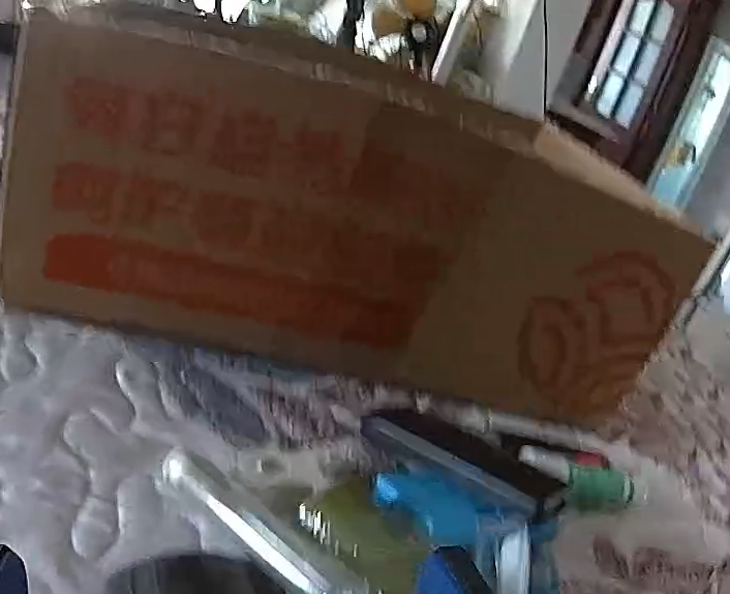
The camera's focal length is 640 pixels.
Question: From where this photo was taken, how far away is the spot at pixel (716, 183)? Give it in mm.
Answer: Roughly 3642 mm.

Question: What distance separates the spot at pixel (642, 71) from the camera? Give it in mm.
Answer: Looks like 3986 mm.

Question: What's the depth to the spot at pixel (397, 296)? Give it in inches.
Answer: I'd estimate 10.7 in.

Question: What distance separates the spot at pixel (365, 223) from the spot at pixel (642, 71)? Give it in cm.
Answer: About 451.7 cm, straight-line.

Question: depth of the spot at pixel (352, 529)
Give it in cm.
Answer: 17.7 cm or so.

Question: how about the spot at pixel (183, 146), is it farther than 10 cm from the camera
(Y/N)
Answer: Y

